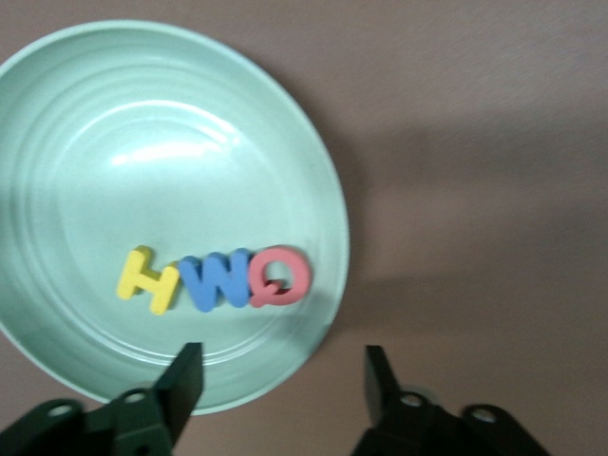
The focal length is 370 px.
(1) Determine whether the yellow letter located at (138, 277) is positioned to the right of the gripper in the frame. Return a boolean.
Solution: False
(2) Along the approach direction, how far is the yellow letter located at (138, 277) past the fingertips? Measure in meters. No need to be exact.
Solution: 0.04 meters.
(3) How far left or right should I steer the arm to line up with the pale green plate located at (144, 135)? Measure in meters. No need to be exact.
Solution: 0.07 meters to the left.
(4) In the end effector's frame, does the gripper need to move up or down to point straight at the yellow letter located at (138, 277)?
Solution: Up.
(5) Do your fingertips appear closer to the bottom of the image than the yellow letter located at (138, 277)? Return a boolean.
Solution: True.
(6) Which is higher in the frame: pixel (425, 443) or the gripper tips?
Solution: The gripper tips.
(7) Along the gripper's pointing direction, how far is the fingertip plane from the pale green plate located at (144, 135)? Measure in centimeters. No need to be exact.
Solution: 3 centimeters.
